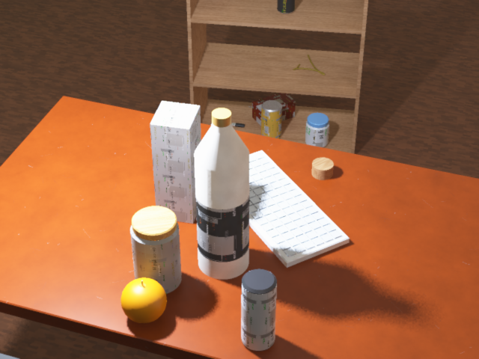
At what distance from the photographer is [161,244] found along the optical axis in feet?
5.02

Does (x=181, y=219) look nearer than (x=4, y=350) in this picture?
Yes

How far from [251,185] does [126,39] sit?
2.00 m

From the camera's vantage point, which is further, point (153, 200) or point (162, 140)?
point (153, 200)

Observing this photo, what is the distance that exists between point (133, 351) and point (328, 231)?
92.0 cm

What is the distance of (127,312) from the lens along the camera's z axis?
60.08 inches

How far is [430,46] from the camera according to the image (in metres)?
3.64

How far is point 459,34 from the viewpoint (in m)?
3.71

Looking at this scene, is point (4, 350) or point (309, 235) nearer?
point (309, 235)

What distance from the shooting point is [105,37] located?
369.6 cm

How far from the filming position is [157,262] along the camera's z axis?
5.093 feet

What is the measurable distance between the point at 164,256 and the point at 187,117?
0.25 meters

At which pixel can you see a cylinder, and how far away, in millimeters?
[322,168], 1839 millimeters

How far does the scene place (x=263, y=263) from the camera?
5.468ft

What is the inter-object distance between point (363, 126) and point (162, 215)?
1.77m

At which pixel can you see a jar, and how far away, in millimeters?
[156,247], 1532 millimeters

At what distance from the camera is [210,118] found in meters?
3.24

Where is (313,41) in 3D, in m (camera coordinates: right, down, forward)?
(0.281, -0.526, 3.669)

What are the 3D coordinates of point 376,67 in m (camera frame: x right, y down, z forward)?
(0.502, -0.409, 3.520)
